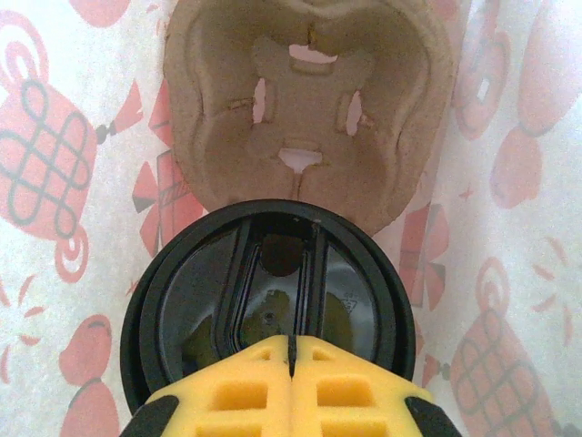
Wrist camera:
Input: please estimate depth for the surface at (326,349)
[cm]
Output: About 8.2 cm from the camera.
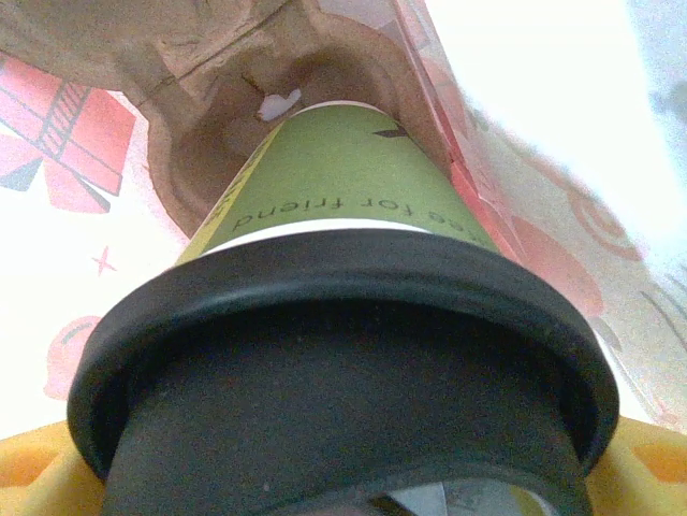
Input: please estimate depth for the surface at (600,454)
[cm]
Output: About 6.8 cm from the camera.
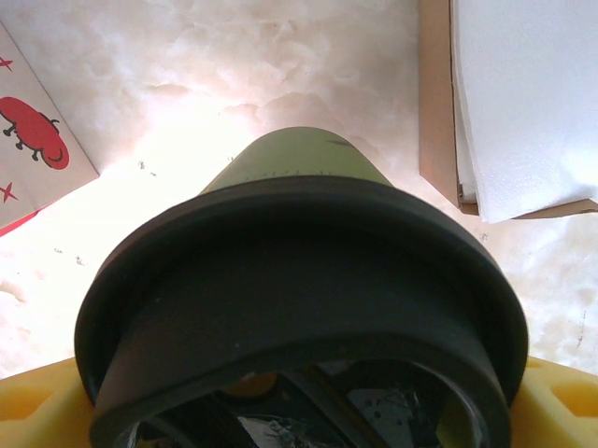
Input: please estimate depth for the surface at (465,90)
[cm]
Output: About 13.7 cm from the camera.
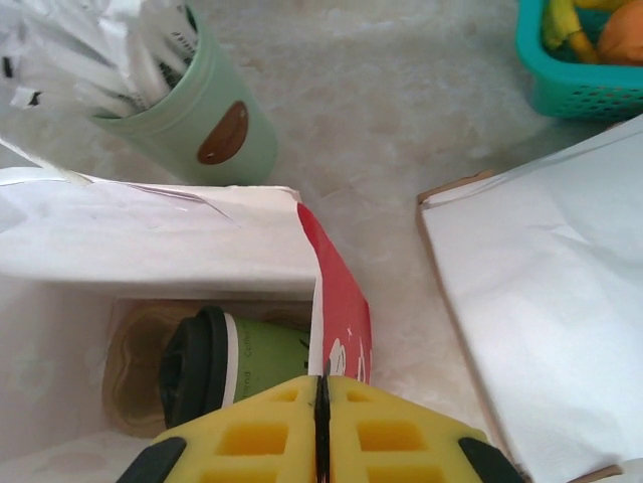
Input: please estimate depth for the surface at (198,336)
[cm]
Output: About 19.1 cm from the camera.
